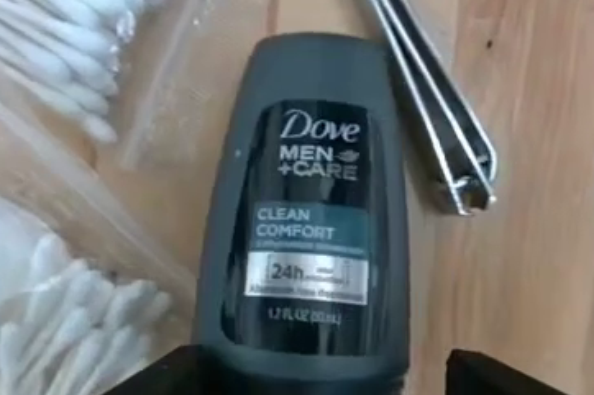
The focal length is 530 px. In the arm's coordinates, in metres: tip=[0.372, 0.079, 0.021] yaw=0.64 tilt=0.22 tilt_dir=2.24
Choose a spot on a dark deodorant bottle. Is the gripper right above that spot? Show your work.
Dark deodorant bottle: pixel (307, 258)
Where the gripper would land: (328, 363)
Offset right in the image ≈ -0.005 m
Offset up in the image ≈ 0.022 m
Image right, in the arm's axes = (cos(yaw), sin(yaw)) = (cos(0.64), sin(0.64)) = (0.802, 0.597)
Image up, in the arm's axes = (-sin(yaw), cos(yaw)) = (-0.597, 0.802)
Move = offset right * image right + offset up * image up = -0.005 * (0.802, 0.597) + 0.022 * (-0.597, 0.802) = (-0.017, 0.015) m
Goal = tip + move = (0.372, 0.079) + (-0.017, 0.015) = (0.355, 0.094) m
Length of the move = sqrt((-0.017)^2 + 0.015^2) = 0.023 m
Lined up (within 0.02 m)? 0.023 >= 0.02, so no
